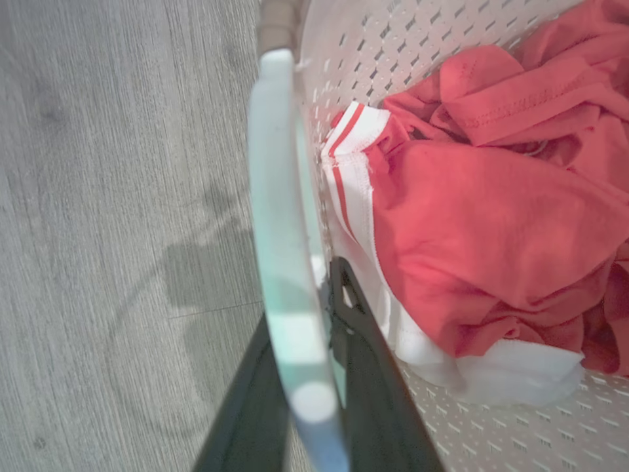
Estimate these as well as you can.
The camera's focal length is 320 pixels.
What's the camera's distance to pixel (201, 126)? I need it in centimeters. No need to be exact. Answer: 23 centimeters.
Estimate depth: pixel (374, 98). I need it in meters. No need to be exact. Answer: 0.17 meters.
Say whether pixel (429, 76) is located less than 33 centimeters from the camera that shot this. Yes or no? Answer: Yes.
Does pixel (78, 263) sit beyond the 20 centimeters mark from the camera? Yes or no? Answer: Yes.
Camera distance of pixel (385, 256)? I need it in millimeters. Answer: 150 millimeters.
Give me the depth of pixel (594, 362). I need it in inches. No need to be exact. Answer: 7 inches.
